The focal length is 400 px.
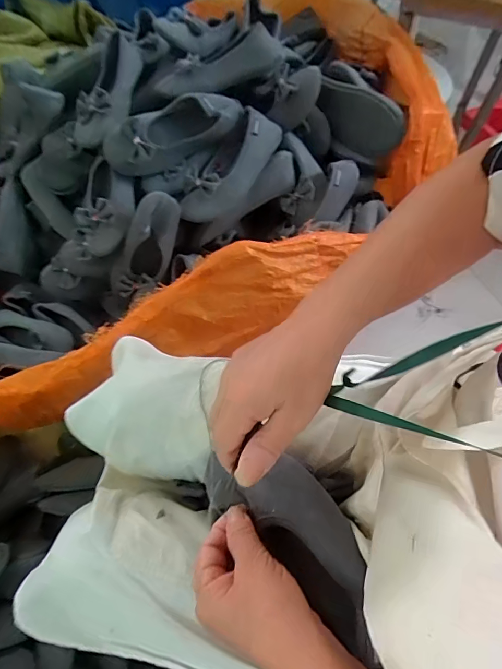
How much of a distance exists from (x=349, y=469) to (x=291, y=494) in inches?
3.03

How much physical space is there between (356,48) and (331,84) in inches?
9.83

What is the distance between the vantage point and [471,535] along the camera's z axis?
0.718ft

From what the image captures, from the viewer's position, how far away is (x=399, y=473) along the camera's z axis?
298mm

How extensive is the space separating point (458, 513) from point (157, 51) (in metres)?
0.991

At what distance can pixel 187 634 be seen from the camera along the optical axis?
335 mm

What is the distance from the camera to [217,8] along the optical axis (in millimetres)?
1297

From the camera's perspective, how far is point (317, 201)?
29.86 inches

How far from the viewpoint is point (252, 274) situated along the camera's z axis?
62.2 centimetres

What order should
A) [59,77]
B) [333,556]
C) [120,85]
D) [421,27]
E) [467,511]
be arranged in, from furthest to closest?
1. [421,27]
2. [59,77]
3. [120,85]
4. [333,556]
5. [467,511]

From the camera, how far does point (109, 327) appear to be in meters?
0.618

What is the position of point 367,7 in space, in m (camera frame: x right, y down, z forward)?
(0.253, -0.712, 0.875)

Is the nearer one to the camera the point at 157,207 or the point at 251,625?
the point at 251,625

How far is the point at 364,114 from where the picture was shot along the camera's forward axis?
2.606 ft

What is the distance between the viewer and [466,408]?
0.294m

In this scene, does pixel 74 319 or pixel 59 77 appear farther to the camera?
pixel 59 77

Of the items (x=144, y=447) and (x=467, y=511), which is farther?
(x=144, y=447)

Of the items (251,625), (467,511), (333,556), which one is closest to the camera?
(467,511)

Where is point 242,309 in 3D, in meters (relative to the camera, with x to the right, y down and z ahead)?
(-0.014, -0.042, 0.664)

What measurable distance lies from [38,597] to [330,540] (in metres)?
0.273

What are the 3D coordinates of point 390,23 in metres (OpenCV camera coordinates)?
(0.297, -0.664, 0.857)

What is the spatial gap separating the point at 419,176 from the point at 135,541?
791 millimetres

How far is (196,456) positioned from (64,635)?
0.644 feet
